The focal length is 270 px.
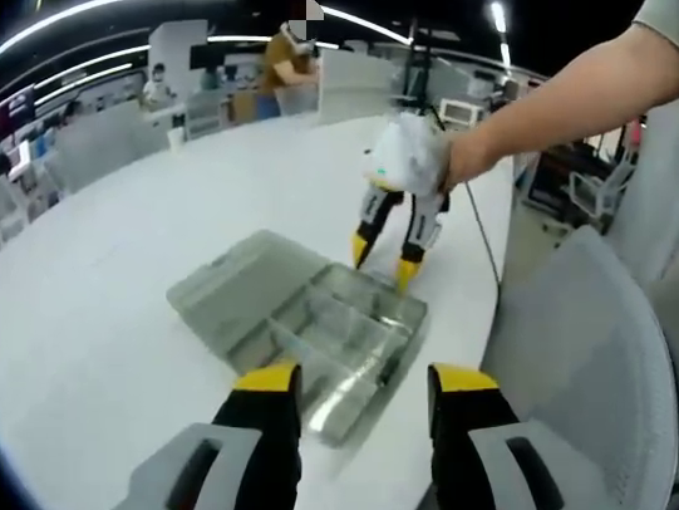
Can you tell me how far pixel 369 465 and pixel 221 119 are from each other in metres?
3.263

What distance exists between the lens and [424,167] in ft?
0.722

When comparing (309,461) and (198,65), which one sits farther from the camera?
(198,65)

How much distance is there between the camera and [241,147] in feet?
2.692

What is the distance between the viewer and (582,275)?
0.624ft

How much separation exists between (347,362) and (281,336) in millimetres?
70

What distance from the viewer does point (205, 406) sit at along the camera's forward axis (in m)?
0.198

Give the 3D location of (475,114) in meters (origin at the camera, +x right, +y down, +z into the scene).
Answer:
(0.662, -0.700, 1.069)

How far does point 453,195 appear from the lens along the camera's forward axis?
58.7 centimetres

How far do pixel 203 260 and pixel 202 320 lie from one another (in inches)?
5.68

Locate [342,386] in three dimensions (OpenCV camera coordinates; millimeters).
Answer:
(1, 119, 222)

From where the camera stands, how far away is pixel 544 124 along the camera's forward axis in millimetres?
193

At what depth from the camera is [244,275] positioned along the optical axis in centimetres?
30.9

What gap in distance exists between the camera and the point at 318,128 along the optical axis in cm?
107.9

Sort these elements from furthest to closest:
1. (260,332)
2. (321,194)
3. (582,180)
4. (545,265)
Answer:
(582,180) > (321,194) > (545,265) > (260,332)

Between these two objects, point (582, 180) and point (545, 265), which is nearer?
point (545, 265)

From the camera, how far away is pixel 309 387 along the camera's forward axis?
0.742 ft

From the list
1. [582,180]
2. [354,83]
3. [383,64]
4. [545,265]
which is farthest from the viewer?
[582,180]

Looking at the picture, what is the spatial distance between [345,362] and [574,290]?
0.254 metres

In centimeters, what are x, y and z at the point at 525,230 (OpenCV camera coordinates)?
(164.7, -21.7, 195.3)

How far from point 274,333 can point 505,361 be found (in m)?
0.252

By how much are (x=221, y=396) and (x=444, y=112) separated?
1.424m

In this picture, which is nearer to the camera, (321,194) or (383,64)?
(321,194)
